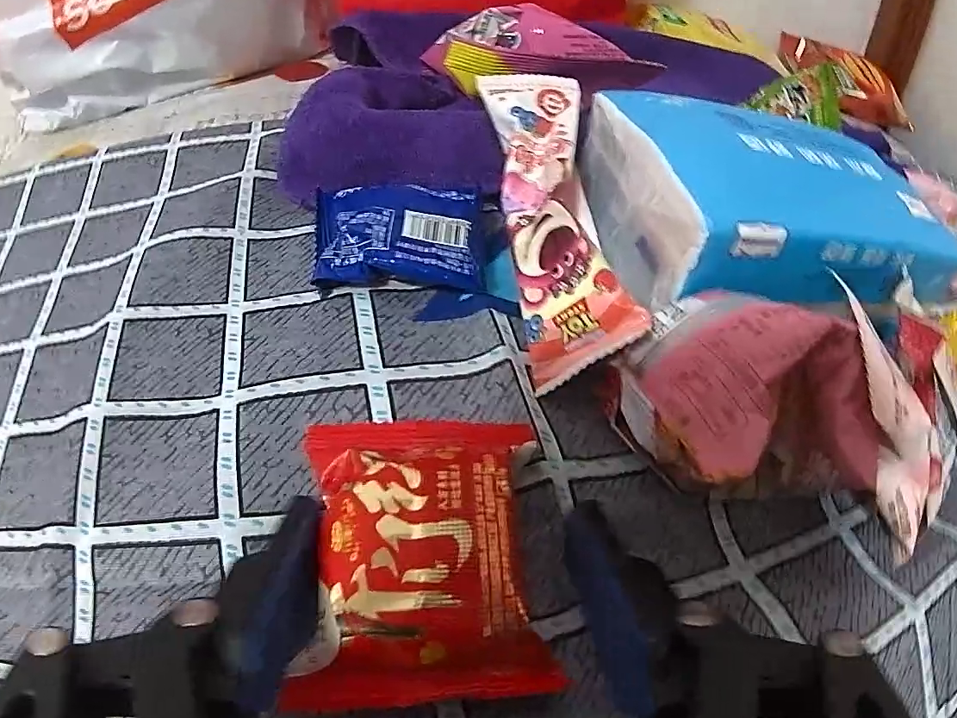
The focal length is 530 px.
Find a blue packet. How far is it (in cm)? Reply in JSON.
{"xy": [413, 234], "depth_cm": 16.9}
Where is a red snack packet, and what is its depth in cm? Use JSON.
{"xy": [422, 619], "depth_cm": 9.5}
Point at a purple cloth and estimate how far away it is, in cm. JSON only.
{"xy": [384, 121], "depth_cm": 17.9}
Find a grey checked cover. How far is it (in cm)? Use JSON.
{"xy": [88, 362], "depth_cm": 14.5}
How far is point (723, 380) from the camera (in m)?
0.10
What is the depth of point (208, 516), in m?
0.12
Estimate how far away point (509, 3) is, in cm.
31.8
